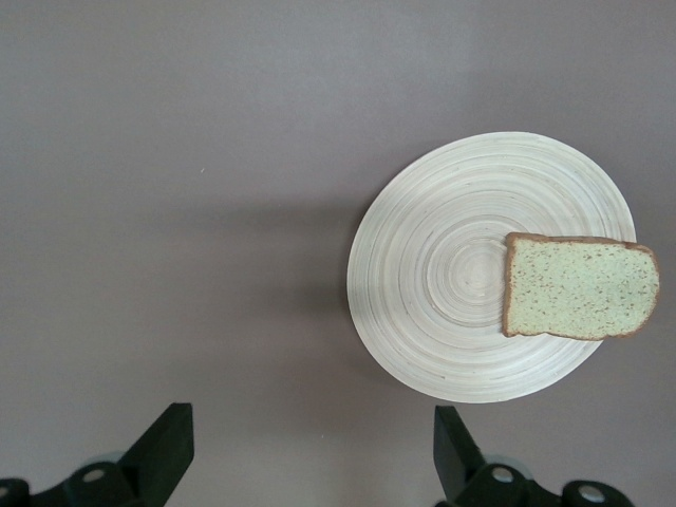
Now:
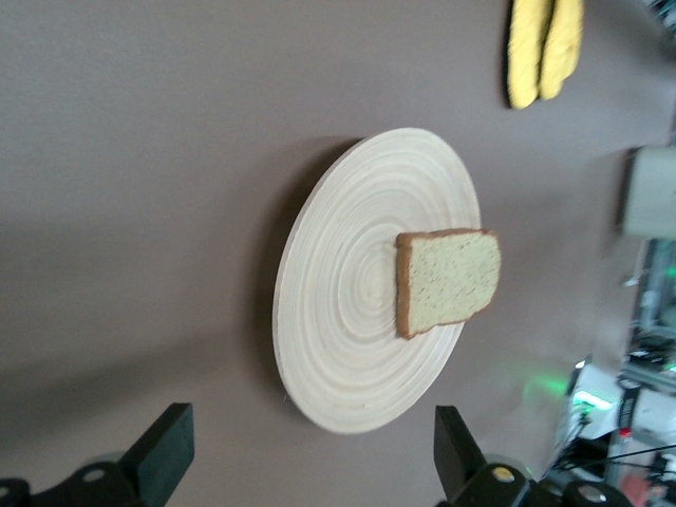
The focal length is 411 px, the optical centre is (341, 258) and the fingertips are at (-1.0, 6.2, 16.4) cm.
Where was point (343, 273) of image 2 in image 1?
[435, 257]
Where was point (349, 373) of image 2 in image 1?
[432, 344]
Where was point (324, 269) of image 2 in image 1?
[409, 250]
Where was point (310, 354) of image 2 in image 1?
[388, 314]
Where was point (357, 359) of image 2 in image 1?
[445, 336]
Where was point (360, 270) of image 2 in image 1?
[457, 259]
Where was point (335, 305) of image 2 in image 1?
[423, 282]
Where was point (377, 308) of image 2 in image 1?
[477, 298]
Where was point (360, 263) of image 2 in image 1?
[457, 252]
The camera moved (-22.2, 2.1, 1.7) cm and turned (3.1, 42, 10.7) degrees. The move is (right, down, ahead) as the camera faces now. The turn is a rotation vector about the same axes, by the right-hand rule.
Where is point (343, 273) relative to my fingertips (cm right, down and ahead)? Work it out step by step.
In image 1: (435, 257)
Lens distortion: small
Without the rotation = (435, 257) rotated by (-3.1, -42, -10.7) degrees = (114, 294)
Parallax in x = 114 − 343 = -229 px
Pixels from centre = 114 − 341 = -227 px
Depth = (focal length × move right − pixels from centre × move ahead) ÷ parallax = (411 × (-22.2) − (-227) × 1.7) ÷ (-229) = (-9124.2 − (-385.9)) ÷ (-229) = -8738.3 ÷ (-229) = 38.2 cm
Right of the camera = (x − centre x) × depth ÷ focal length = (343 − 341) × 38.2 ÷ 411 = 0.2 cm
Down from the camera = (y − centre y) × depth ÷ focal length = (273 − 258) × 38.2 ÷ 411 = 1.4 cm
Offset = (right, down, depth) − fingertips = (0.2, 1.4, 38.2) − (-1.0, 6.2, 16.4) = (1.2, -4.8, 21.8) cm
Between the fingers? no
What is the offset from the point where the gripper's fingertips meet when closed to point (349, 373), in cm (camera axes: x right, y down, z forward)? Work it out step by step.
In image 1: (432, 344)
Lens distortion: small
Without the rotation = (432, 344) rotated by (-3.1, -42, -10.7) degrees = (130, 390)
Parallax in x = 130 − 349 = -219 px
Pixels from centre = 130 − 341 = -211 px
Depth = (focal length × move right − pixels from centre × move ahead) ÷ parallax = (411 × (-22.2) − (-211) × 1.7) ÷ (-219) = (-9124.2 − (-358.7)) ÷ (-219) = -8765.5 ÷ (-219) = 40.0 cm
Right of the camera = (x − centre x) × depth ÷ focal length = (349 − 341) × 40.0 ÷ 411 = 0.8 cm
Down from the camera = (y − centre y) × depth ÷ focal length = (373 − 258) × 40.0 ÷ 411 = 11.2 cm
Offset = (right, down, depth) − fingertips = (0.8, 11.2, 40.0) − (-1.0, 6.2, 16.4) = (1.8, 5.0, 23.6) cm
Between the fingers? no
